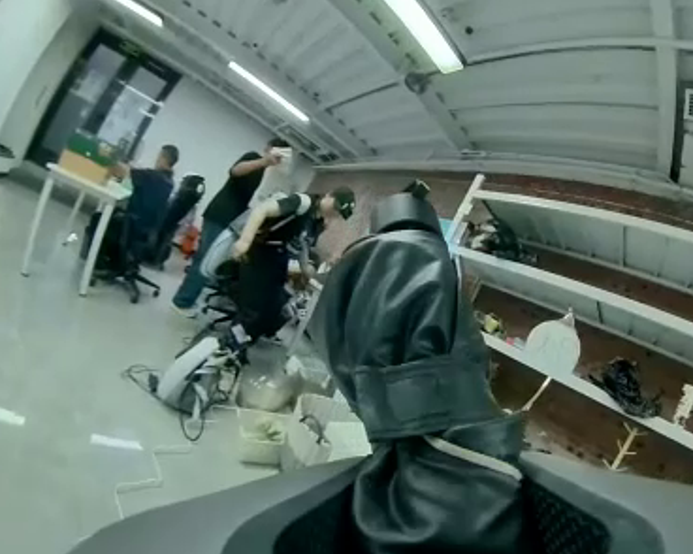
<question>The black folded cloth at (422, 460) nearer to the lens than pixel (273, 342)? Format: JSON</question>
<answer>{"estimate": true}</answer>
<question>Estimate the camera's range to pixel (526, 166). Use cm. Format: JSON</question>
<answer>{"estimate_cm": 210.3}</answer>
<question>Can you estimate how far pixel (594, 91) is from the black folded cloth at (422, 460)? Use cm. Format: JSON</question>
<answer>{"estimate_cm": 244.8}</answer>
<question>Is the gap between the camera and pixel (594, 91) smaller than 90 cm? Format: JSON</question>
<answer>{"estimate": false}</answer>
